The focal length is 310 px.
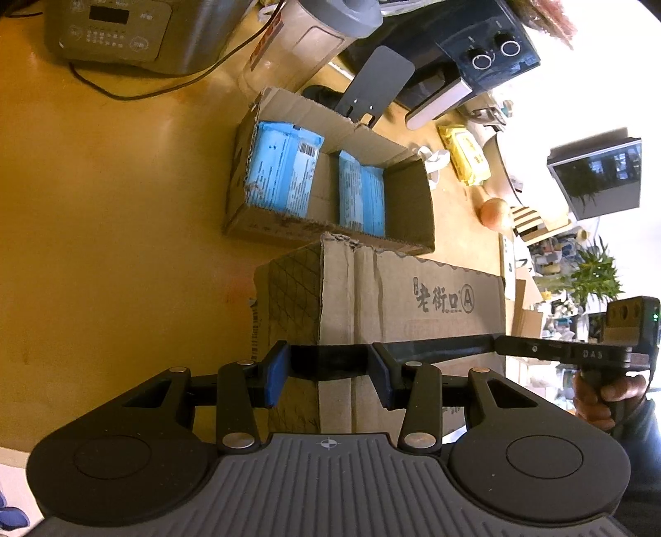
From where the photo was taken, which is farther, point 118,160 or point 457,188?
point 457,188

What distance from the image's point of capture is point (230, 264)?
0.27 m

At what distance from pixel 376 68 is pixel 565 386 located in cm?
423.6

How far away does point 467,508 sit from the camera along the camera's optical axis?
0.121ft

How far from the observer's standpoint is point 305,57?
0.25 meters

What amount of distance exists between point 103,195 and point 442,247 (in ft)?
1.60

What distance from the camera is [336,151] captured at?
345mm

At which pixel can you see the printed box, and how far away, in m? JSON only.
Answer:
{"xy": [393, 289], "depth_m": 0.154}

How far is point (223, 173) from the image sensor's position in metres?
0.28

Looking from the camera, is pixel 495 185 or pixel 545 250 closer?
pixel 495 185

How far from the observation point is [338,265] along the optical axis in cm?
13.4

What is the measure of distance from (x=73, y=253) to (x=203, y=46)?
21.5 centimetres

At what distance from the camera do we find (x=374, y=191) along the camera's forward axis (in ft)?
1.20

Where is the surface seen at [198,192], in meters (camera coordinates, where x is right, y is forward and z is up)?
(-0.121, 0.262, 0.080)

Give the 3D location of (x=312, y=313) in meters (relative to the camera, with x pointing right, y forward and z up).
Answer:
(-0.007, 0.131, -0.015)

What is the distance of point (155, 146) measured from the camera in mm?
239

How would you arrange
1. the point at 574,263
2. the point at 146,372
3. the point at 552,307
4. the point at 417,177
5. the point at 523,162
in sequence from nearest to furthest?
the point at 146,372 → the point at 417,177 → the point at 523,162 → the point at 552,307 → the point at 574,263
